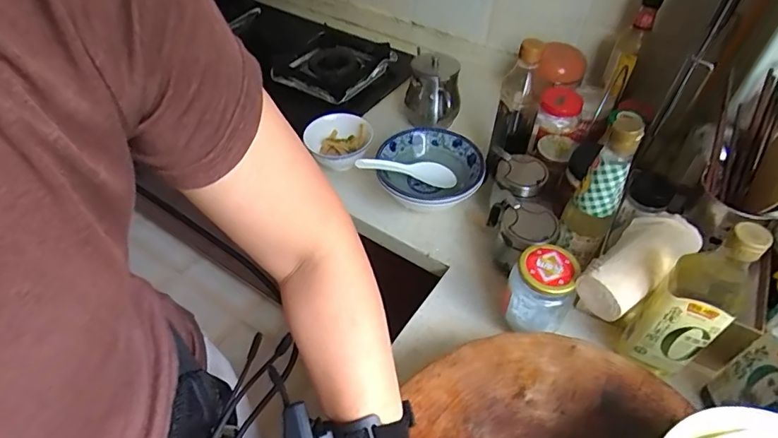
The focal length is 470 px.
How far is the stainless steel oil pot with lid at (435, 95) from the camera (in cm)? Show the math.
Edge pixels: (432, 52), (432, 127)
Real size across the line of sight ≈ 14.5 cm
Size in the image = 127 - 52 = 75 px
Distance from the camera = focal length * real size / size in the image = 470 * 14.5 / 75 = 90.9 cm
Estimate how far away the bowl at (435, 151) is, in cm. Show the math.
Edge pixels: (375, 171), (486, 171)
Real size across the line of sight ≈ 18.7 cm
Size in the image = 486 - 375 = 111 px
Distance from the camera = focal length * real size / size in the image = 470 * 18.7 / 111 = 79.2 cm
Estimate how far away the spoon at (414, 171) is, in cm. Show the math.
Edge pixels: (357, 159), (456, 183)
Real size across the line of sight ≈ 16.8 cm
Size in the image = sqrt((456 - 357)^2 + (183 - 159)^2) = 102 px
Distance from the camera = focal length * real size / size in the image = 470 * 16.8 / 102 = 77.4 cm
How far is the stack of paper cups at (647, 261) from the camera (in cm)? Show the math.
Edge pixels: (578, 308), (683, 218)
Real size across the line of sight ≈ 16.6 cm
Size in the image = sqrt((683 - 578)^2 + (308 - 218)^2) = 138 px
Distance from the camera = focal length * real size / size in the image = 470 * 16.6 / 138 = 56.5 cm
